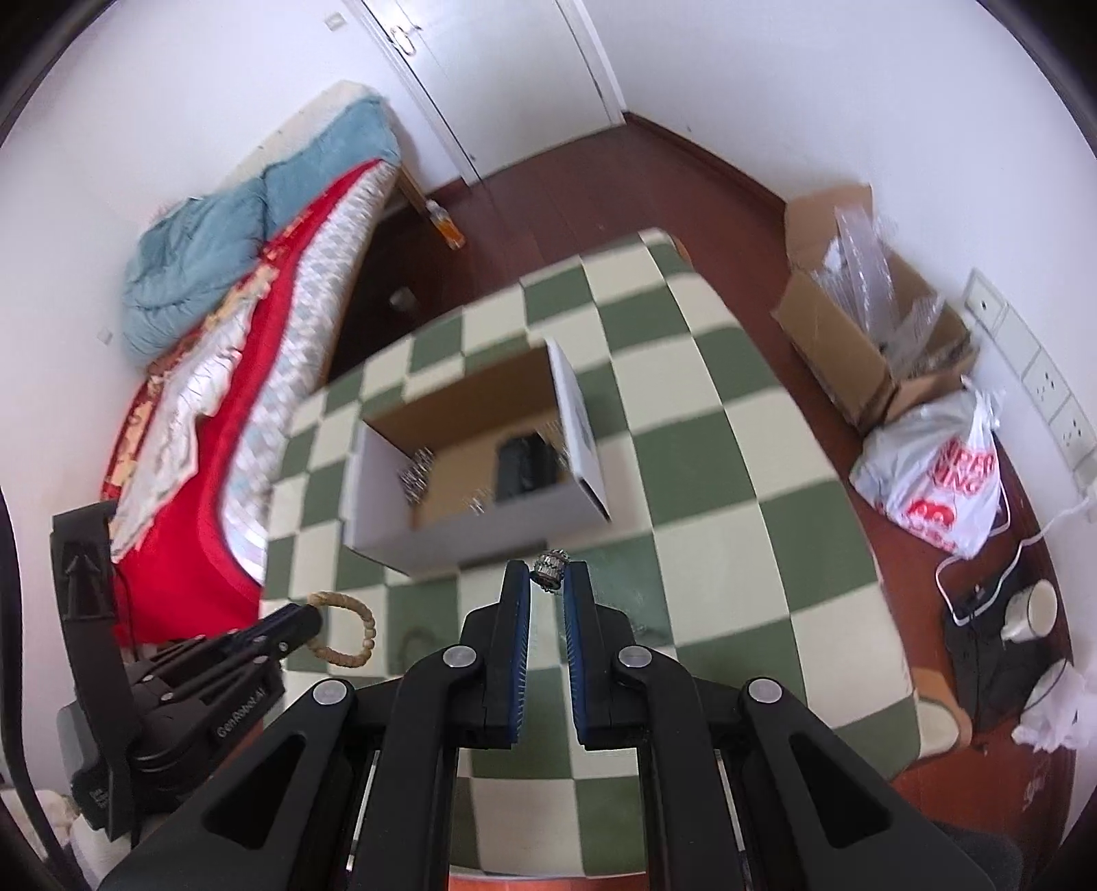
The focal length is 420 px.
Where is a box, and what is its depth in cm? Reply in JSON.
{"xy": [531, 391], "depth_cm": 33.3}
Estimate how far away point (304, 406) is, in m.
0.53
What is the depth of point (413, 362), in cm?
46.3
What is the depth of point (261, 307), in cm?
76.0
